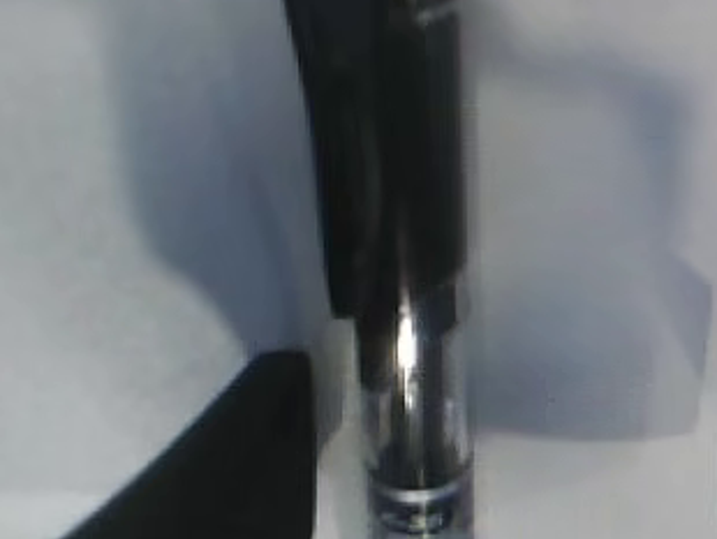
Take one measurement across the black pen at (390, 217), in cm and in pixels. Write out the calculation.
Physical size ≈ 1.4 cm
Endpoints: (321, 220), (468, 214)
Apparent size = √((468 - 321)² + (220 - 214)²) = 147 px
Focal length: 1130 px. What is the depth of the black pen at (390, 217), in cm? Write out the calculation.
Depth = focal length · physical size / apparent size = 1130 · 1.4 / 147 = 10.8 cm
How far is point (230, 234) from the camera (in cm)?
11.5
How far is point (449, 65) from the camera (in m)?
0.105
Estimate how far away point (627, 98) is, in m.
0.115
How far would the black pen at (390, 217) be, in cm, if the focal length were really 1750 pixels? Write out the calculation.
Depth = focal length · physical size / apparent size = 1750 · 1.4 / 147 = 16.7 cm
